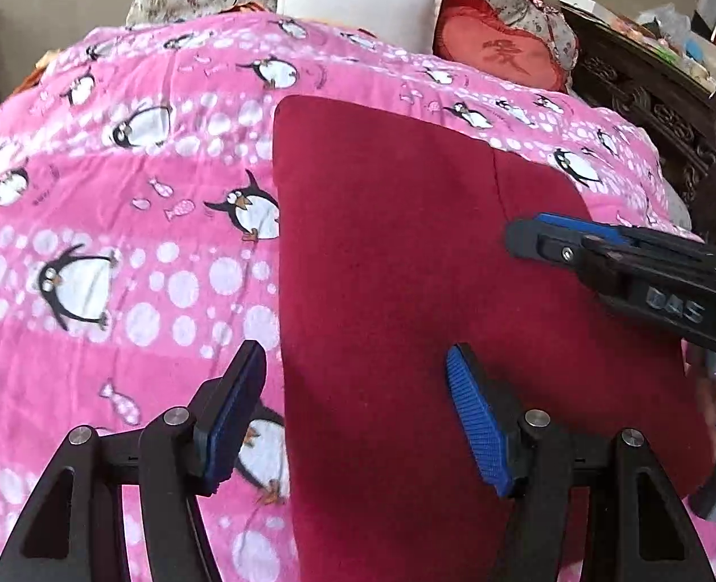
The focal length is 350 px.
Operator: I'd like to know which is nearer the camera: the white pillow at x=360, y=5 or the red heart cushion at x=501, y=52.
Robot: white pillow
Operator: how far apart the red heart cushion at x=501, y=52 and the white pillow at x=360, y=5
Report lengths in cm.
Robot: 37.3
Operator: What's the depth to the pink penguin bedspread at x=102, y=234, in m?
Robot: 0.163
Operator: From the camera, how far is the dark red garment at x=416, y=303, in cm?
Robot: 13.3
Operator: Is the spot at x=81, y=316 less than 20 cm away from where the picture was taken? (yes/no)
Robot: Yes
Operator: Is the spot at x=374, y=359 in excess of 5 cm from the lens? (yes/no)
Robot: Yes
